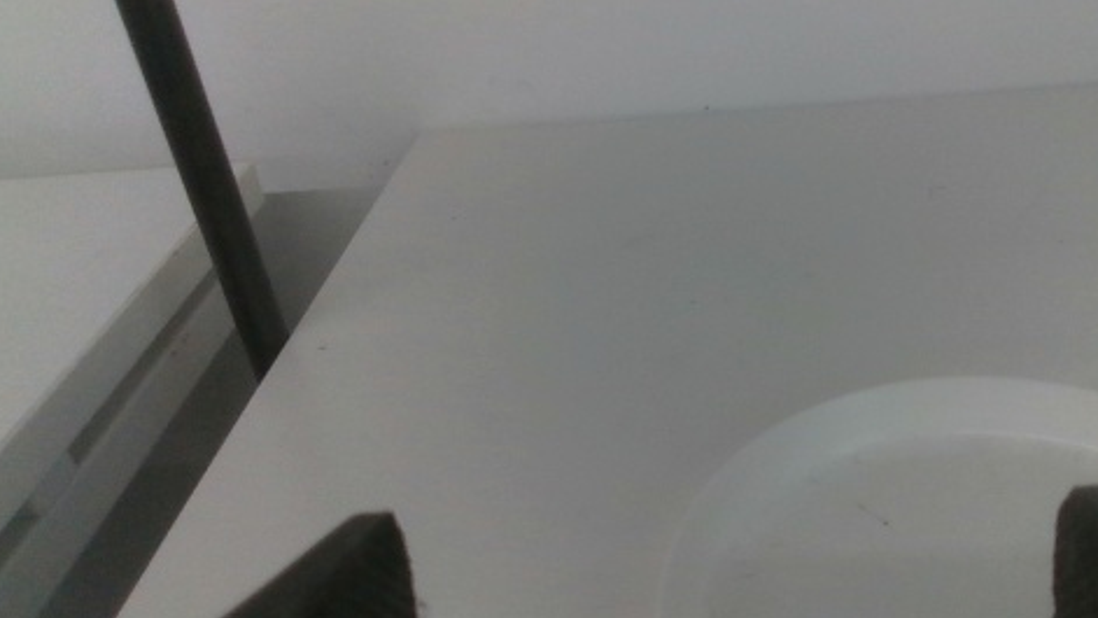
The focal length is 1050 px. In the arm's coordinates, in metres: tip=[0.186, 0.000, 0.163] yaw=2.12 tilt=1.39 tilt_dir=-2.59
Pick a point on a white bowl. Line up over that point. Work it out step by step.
White bowl: at (1012, 565)
Spot straight below the gripper: below the picture
Offset right in the picture ≈ 0.079 m
Offset up in the picture ≈ 0.136 m
Picture right, in the arm's axes = (cos(yaw), sin(yaw)) = (cos(2.12), sin(2.12)) = (-0.522, 0.853)
Picture up, in the arm's axes = (-sin(yaw), cos(yaw)) = (-0.853, -0.522)
Move = offset right × picture right + offset up × picture up = 0.079 × (-0.522, 0.853) + 0.136 × (-0.853, -0.522) = (-0.157, -0.004) m
New position = tip + move = (0.186, 0.000) + (-0.157, -0.004) = (0.029, -0.004) m
Distance to move = √((-0.157)² + (-0.004)²) = 0.157 m
Lined up before moving (within 0.02 m)? 0.157 ≥ 0.02, so no
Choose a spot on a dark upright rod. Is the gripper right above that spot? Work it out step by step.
Dark upright rod: at (185, 120)
Spot straight below the gripper: below the picture
Offset right in the picture ≈ -0.196 m
Offset up in the picture ≈ 0.284 m
Picture right, in the arm's axes = (cos(yaw), sin(yaw)) = (cos(2.12), sin(2.12)) = (-0.522, 0.853)
Picture up, in the arm's axes = (-sin(yaw), cos(yaw)) = (-0.853, -0.522)
Move = offset right × picture right + offset up × picture up = -0.196 × (-0.522, 0.853) + 0.284 × (-0.853, -0.522) = (-0.140, -0.315) m
New position = tip + move = (0.186, 0.000) + (-0.140, -0.315) = (0.046, -0.315) m
Distance to move = √((-0.140)² + (-0.315)²) = 0.345 m
Lined up (within 0.02 m)? 0.345 ≥ 0.02, so no
